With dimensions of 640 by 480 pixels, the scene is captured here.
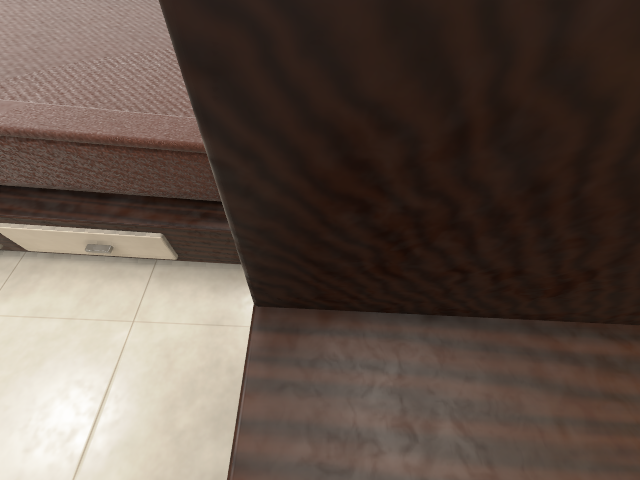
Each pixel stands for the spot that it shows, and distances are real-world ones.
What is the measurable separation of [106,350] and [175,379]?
12.36 inches

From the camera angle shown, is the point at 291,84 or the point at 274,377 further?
the point at 274,377

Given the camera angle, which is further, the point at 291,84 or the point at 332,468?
the point at 332,468

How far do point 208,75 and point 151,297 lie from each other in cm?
135.7

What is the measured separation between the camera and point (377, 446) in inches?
14.28

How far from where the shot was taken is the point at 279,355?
1.347 ft

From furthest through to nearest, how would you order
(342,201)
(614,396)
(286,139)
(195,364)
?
1. (195,364)
2. (614,396)
3. (342,201)
4. (286,139)

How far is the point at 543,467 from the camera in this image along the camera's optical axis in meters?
0.37

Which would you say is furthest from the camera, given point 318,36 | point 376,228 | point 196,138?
point 196,138

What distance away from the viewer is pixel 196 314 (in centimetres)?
123.0

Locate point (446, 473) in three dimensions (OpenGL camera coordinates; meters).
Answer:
(0.162, -0.299, -0.354)

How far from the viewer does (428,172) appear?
197mm

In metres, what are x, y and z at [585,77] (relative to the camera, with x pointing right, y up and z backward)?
(0.135, 0.083, -0.141)

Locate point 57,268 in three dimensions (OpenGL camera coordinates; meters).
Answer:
(-1.214, -0.132, -1.282)

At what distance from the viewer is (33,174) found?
3.418 feet

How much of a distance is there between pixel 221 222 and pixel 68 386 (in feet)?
2.73

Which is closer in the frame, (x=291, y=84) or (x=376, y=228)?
(x=291, y=84)

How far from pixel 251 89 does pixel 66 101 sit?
4.258ft

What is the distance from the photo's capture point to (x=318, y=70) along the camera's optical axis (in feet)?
0.46

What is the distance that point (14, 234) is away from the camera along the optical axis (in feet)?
3.73

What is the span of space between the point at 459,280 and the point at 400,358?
0.16m

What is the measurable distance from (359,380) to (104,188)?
121.9 cm

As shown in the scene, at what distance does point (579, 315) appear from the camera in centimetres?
45.4
